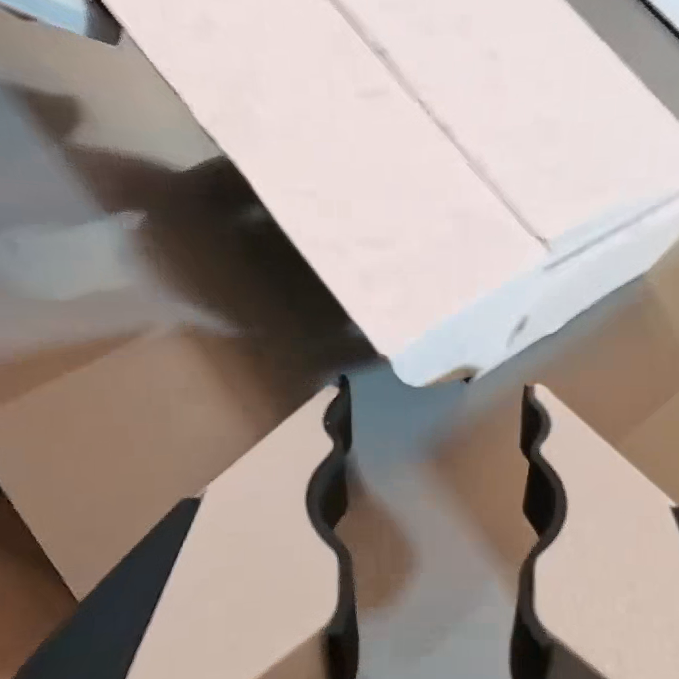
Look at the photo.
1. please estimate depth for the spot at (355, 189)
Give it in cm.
around 13.7 cm
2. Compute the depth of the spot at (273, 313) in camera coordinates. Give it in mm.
around 198 mm
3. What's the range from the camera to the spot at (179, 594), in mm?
around 75 mm
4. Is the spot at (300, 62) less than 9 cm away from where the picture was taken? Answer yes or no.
no
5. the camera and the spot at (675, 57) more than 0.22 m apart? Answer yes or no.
yes
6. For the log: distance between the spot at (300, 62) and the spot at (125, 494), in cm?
around 12.5 cm
